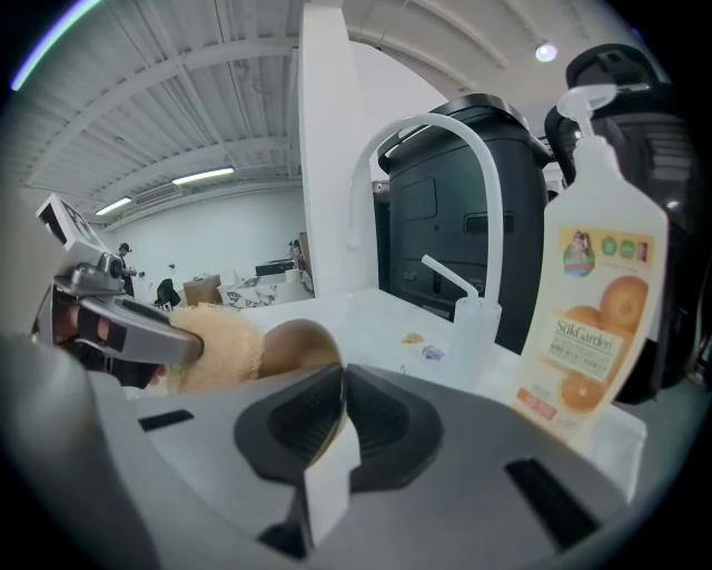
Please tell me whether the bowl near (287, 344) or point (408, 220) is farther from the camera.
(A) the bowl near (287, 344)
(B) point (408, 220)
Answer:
B
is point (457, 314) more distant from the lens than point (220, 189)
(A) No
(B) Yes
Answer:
A
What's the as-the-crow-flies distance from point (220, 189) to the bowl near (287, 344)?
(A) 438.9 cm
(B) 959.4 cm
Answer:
A
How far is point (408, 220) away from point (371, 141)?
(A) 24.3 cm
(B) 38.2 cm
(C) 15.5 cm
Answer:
B
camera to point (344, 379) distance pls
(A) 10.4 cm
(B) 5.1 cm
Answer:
A
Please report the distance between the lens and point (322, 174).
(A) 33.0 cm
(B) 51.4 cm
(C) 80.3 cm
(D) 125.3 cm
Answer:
B
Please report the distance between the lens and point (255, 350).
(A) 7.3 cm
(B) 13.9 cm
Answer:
B
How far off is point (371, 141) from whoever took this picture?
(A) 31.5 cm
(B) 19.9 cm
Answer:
B
